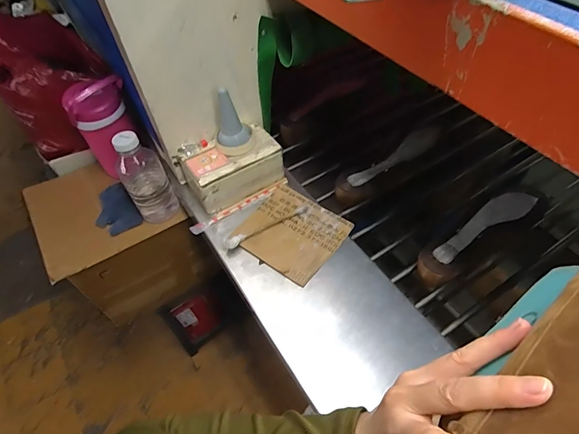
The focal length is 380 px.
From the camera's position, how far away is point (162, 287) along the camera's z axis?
1.078 metres

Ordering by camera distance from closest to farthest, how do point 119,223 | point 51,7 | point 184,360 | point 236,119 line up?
point 236,119
point 119,223
point 184,360
point 51,7

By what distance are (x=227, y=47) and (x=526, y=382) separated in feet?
2.360

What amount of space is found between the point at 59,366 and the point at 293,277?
1293 mm

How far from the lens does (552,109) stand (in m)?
0.334

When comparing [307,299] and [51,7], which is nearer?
[307,299]

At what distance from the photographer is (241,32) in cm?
72.9

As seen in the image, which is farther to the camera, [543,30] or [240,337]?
[240,337]

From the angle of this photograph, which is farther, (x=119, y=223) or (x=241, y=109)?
(x=119, y=223)

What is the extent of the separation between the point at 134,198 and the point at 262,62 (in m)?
0.435

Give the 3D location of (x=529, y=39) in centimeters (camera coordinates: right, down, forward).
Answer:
(20.4, -15.0, 32.3)

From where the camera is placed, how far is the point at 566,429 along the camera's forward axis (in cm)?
17.3

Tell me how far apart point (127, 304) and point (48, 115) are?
22.10 inches

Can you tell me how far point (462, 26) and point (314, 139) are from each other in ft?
2.208

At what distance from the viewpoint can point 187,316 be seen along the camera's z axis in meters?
1.289

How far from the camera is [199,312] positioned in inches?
51.95

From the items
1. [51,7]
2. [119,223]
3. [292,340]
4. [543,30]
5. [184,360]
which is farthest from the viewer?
[51,7]

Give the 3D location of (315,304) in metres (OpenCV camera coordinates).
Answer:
(0.047, 0.158, 0.680)

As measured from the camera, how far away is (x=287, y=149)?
1041 millimetres

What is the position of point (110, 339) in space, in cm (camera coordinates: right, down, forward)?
(-72.8, 49.9, 153.4)

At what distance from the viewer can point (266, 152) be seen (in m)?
0.821

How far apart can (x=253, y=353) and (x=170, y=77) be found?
1.092m

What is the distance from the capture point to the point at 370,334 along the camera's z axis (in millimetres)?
646
